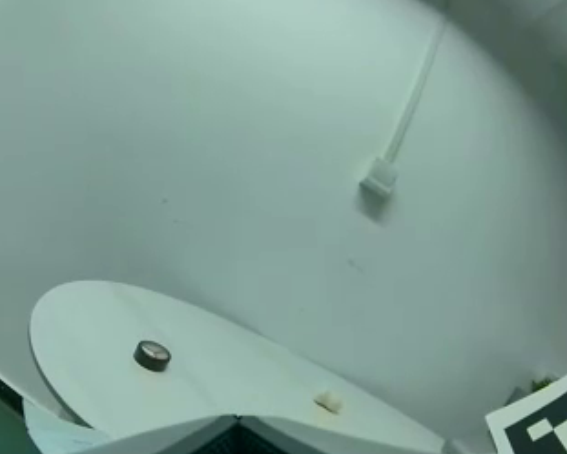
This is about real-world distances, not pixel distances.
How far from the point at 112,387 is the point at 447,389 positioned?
1069 millimetres

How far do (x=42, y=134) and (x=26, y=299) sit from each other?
0.559m

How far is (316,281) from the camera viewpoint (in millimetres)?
781

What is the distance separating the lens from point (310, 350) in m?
0.759

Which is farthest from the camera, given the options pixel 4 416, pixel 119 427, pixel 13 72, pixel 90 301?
pixel 13 72

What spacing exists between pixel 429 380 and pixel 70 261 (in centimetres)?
124.1

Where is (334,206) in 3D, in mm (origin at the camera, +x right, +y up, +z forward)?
(147, 59, 809)

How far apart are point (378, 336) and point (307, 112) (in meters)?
0.706

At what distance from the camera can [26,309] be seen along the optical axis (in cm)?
63.0

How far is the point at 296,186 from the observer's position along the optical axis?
2.615 ft

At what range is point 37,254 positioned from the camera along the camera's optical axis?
656 millimetres

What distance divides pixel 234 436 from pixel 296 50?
39.19 inches

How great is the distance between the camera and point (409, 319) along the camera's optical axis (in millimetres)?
819

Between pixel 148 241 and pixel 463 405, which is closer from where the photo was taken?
pixel 148 241

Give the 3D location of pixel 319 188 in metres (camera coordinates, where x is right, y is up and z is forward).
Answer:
(0.105, 0.111, 0.807)

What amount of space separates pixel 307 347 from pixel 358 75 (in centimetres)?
85.8

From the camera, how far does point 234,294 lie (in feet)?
2.430

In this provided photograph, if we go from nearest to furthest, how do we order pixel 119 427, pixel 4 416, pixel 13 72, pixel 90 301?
pixel 119 427
pixel 90 301
pixel 4 416
pixel 13 72

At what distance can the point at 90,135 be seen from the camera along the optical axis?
719 mm

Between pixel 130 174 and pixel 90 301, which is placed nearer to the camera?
pixel 90 301

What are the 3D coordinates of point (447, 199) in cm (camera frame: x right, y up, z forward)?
(53.6, 10.3, 87.4)

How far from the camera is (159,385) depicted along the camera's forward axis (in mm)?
265

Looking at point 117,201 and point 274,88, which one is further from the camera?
point 274,88
